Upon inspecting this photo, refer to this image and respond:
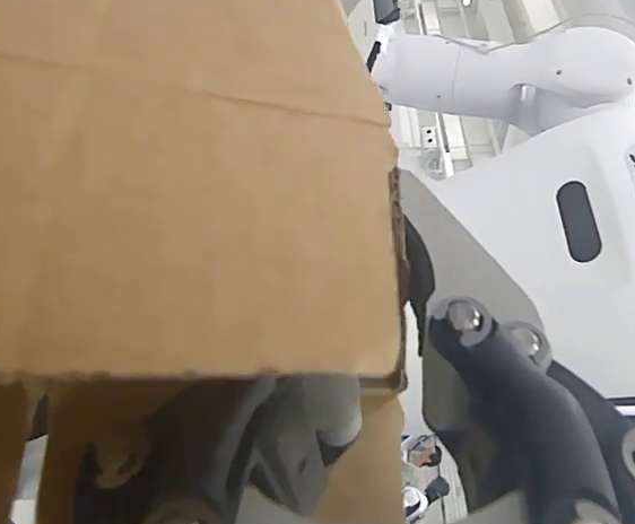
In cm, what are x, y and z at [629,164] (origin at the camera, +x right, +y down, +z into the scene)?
(23.2, -7.0, 37.1)

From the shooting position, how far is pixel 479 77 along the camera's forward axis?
1.679 feet

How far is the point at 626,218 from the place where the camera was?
352 millimetres

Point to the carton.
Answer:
(33, 137)

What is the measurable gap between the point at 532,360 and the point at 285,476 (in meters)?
0.041

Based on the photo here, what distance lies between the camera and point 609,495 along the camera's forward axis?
0.064 metres

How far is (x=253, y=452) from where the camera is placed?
77 mm

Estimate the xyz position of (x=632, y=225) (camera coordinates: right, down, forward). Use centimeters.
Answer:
(21.6, -2.3, 34.8)

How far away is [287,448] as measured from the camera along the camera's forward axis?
0.087m

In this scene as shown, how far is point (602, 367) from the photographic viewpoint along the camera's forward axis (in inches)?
13.79

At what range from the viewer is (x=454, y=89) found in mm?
522

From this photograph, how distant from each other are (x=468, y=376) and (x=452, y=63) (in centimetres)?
49.1

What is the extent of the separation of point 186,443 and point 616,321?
0.343 metres

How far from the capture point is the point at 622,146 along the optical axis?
385mm
